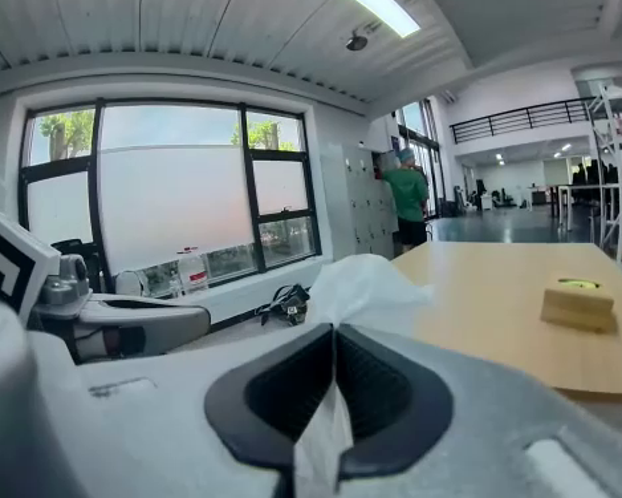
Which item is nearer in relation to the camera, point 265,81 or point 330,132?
point 265,81

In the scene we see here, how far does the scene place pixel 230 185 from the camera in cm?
217.9

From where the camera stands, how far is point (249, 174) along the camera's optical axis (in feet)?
7.446

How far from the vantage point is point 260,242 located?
2.431 metres

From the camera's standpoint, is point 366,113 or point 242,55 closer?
point 242,55

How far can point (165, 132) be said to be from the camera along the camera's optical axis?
1699 millimetres

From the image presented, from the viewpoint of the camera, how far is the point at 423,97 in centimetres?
217.6

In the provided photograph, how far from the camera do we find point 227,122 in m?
2.051

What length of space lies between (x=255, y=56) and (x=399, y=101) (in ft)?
7.025

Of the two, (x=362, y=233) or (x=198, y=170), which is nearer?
(x=198, y=170)

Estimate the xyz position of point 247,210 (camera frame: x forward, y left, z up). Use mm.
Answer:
(2330, 761, 444)

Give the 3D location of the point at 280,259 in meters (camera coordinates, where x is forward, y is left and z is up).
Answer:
(2.703, 0.408, -0.144)

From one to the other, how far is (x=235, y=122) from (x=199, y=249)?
1.525m

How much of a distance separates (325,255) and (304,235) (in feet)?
1.378

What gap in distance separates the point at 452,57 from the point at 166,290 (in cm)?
432.2

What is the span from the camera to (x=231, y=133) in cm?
210.2

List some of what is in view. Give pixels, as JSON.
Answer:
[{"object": "tissue", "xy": [358, 279]}, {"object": "box", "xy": [578, 304]}]

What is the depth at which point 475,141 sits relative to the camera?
3.490 meters
